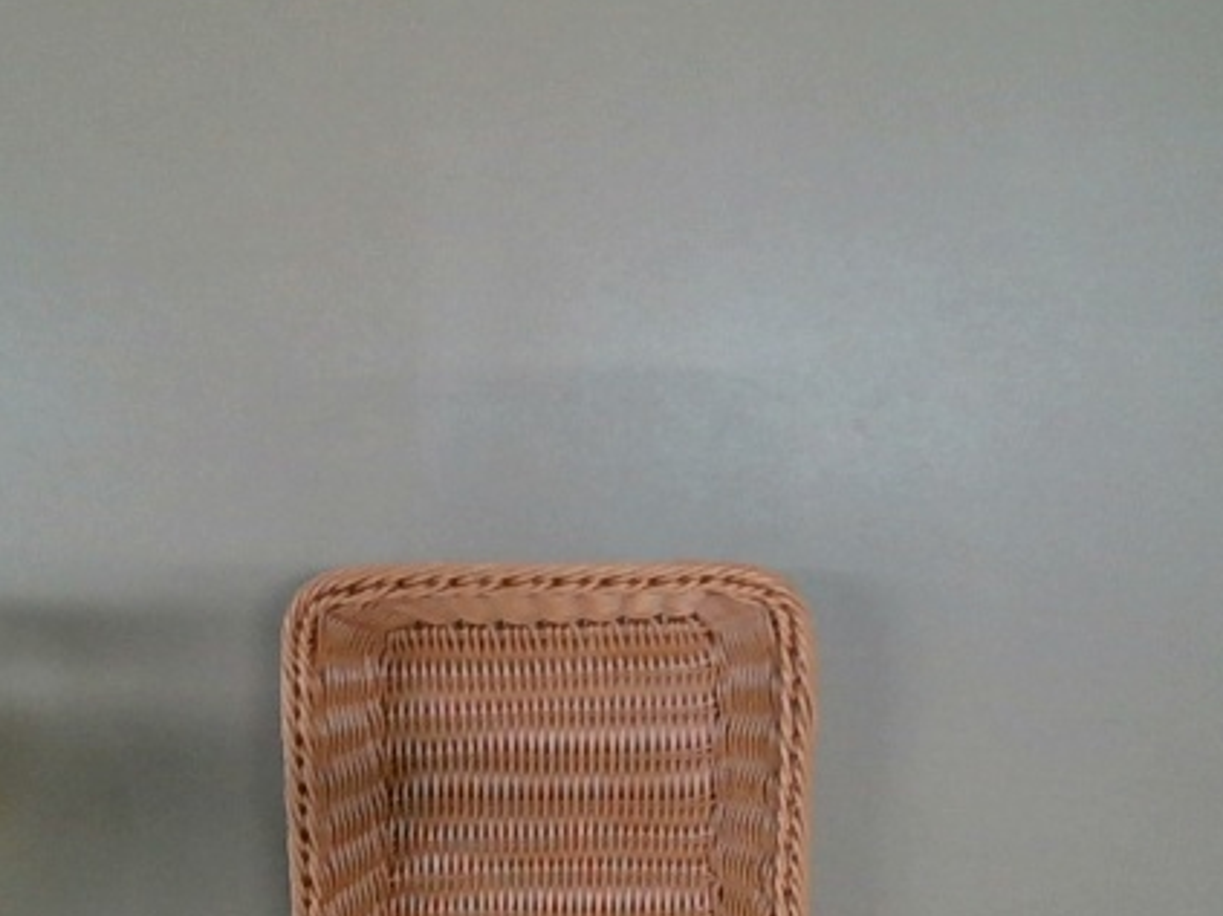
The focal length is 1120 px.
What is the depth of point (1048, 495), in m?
0.560
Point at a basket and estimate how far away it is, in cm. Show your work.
Pixel: (547, 761)
Endpoints: (295, 910), (801, 905)
Apparent span = sqrt((801 - 295)^2 + (910 - 905)^2) = 506 px
Actual span ≈ 23.8 cm
Distance from the camera = focal length * actual span / apparent span = 1120 * 23.8 / 506 = 52.7 cm
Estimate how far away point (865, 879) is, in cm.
58.4
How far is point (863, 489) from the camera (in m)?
0.560
